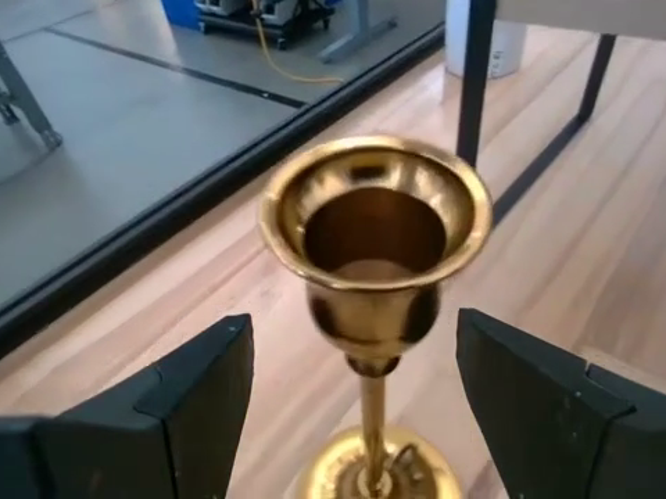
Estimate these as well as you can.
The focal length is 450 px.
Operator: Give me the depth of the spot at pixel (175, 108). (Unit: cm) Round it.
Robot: 242 cm
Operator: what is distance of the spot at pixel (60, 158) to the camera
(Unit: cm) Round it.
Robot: 216 cm
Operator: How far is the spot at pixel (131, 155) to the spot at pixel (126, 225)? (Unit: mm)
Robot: 2022 mm
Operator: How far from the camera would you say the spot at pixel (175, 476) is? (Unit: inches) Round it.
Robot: 2 in
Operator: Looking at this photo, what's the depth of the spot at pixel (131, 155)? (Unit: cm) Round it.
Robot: 211 cm
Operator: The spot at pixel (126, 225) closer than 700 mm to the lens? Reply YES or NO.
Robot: YES
